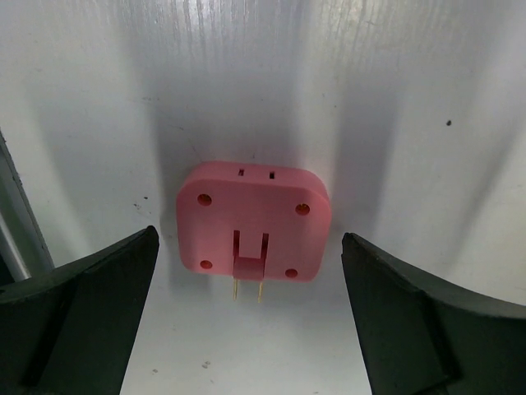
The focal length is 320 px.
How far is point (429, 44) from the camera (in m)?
0.109
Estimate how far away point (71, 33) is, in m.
0.114
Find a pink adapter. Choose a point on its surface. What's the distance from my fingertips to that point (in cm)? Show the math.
Where the fingertips would meet: at (249, 237), depth: about 14.9 cm
Pink adapter: at (255, 221), depth: about 13.3 cm
Ahead = object depth - fingertip depth = 13.3 - 14.9 = -1.6 cm
Right of the fingertips: about 0.3 cm
Down from the fingertips: about -0.9 cm
Distance = sqrt(ahead^2 + right^2 + down^2) = sqrt((-1.6)^2 + 0.3^2 + (-0.9)^2) = 1.9 cm
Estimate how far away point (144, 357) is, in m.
0.223
